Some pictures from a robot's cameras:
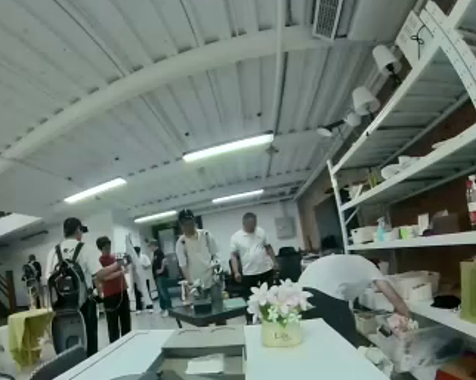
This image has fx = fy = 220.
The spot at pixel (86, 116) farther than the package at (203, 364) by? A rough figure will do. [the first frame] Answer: About 5 feet.
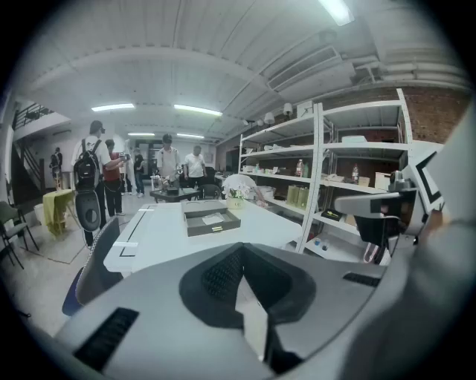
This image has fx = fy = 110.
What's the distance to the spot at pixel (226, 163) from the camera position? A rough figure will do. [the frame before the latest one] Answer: About 15 feet.
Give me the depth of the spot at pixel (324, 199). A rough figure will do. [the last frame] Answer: About 5 feet.
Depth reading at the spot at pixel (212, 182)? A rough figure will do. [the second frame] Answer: About 15 feet.
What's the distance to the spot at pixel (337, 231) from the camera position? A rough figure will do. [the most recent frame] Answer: About 5 feet.
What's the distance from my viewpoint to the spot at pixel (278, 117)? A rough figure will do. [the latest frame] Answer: About 8 feet.
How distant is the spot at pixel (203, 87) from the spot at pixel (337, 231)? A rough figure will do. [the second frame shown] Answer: About 13 feet.
